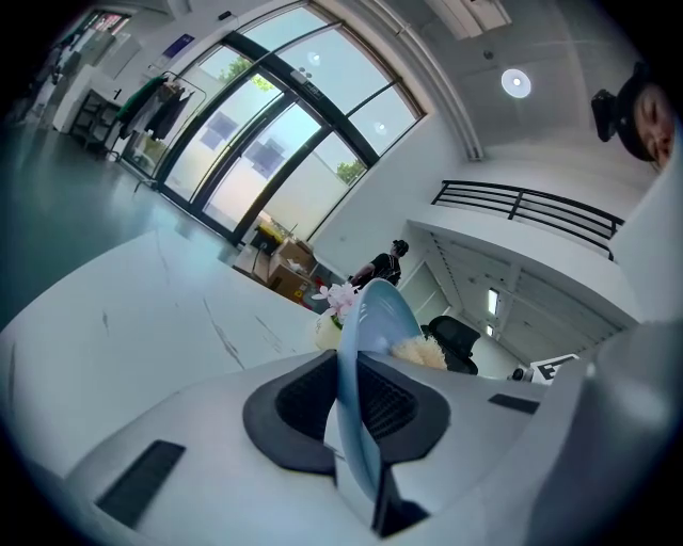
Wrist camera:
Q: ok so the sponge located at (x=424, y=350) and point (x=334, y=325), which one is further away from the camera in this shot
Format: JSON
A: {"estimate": "point (x=334, y=325)"}
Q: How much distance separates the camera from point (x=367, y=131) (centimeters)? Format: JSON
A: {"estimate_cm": 229.3}
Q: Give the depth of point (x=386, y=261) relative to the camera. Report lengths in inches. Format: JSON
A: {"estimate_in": 78.6}
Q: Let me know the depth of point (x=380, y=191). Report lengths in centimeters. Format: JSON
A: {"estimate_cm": 253.7}
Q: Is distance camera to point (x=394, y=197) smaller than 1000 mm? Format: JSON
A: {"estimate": false}
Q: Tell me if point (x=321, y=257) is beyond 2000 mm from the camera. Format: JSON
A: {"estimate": true}
